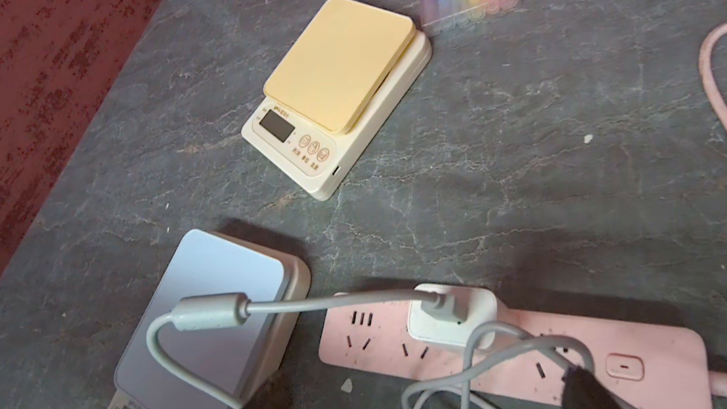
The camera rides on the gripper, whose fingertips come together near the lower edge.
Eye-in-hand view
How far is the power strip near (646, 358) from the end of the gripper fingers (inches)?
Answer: About 7.2 inches from the power strip near (646, 358).
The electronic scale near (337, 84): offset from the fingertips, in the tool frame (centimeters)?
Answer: It's 8.1 centimeters left, 4.0 centimeters down and 32.0 centimeters forward in the gripper's frame.
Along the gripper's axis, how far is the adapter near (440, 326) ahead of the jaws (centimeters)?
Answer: 9.4 centimeters from the fingertips.
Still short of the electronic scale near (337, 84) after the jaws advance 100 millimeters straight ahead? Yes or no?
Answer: yes
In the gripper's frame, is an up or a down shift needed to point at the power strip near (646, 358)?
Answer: To aim directly at the power strip near (646, 358), the end effector must shift, in its own frame, down.
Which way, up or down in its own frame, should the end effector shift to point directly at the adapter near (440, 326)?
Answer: In the gripper's own frame, pointing straight at the adapter near (440, 326) requires the gripper to move down.
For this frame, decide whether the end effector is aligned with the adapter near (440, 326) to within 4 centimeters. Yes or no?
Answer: no
